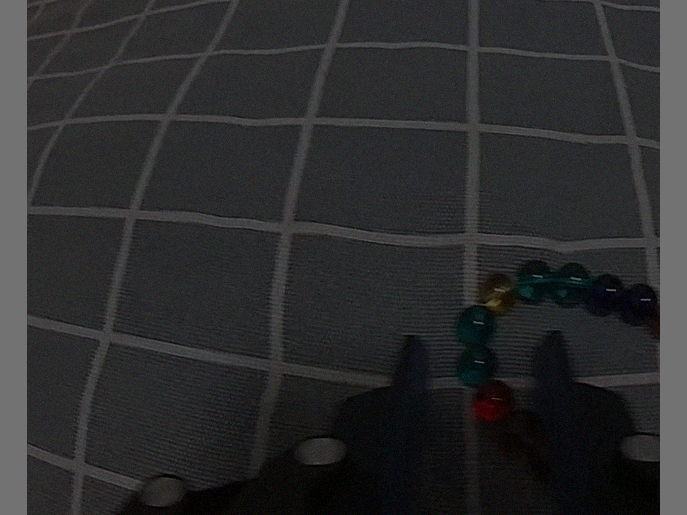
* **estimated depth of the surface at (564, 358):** 0.100m
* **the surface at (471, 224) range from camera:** 0.131m
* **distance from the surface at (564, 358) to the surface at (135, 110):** 0.157m
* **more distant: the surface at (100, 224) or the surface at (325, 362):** the surface at (100, 224)
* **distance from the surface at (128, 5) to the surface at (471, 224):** 0.198m
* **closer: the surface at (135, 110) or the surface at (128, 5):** the surface at (135, 110)
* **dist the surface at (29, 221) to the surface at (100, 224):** 0.034m
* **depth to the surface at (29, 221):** 0.156m
